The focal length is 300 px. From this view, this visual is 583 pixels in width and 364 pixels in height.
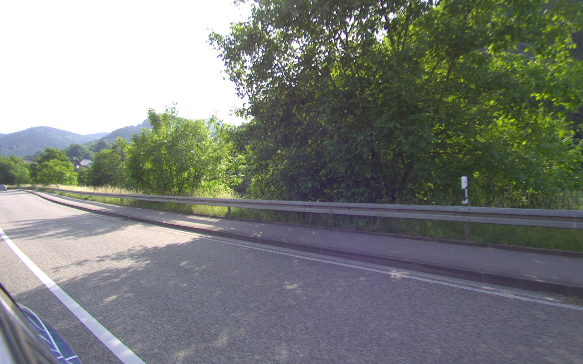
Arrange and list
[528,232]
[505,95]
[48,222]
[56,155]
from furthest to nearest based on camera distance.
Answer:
[56,155] → [48,222] → [505,95] → [528,232]

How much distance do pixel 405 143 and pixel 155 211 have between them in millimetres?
12340

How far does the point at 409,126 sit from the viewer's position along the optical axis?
7.81 metres

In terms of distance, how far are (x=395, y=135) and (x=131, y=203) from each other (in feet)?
51.9

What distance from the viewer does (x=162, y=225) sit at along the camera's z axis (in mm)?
11378

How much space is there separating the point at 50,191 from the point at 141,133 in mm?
35836

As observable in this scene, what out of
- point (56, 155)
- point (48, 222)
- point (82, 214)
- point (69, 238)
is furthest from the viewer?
point (56, 155)

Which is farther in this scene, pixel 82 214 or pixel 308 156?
pixel 82 214

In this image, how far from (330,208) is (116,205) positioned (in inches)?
666

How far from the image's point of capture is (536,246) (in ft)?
17.8

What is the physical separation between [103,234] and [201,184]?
7185mm

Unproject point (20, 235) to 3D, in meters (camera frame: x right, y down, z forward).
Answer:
(-8.45, 1.69, 9.60)

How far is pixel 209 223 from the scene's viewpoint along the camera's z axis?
10.8 metres

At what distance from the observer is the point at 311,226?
8.58 metres

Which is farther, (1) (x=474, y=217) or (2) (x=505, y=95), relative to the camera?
(2) (x=505, y=95)

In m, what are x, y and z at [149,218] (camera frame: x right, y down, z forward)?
(-5.92, 1.58, 13.02)

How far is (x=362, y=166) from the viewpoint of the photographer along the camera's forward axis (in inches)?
335

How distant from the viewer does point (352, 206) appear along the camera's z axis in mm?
7754

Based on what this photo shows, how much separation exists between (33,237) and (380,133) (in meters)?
10.9

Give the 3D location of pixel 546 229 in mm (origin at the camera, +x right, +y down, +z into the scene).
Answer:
(4922, 899, 5741)

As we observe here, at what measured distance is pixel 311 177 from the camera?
9284mm

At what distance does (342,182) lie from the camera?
9.55 meters

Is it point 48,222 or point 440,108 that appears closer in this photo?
point 440,108
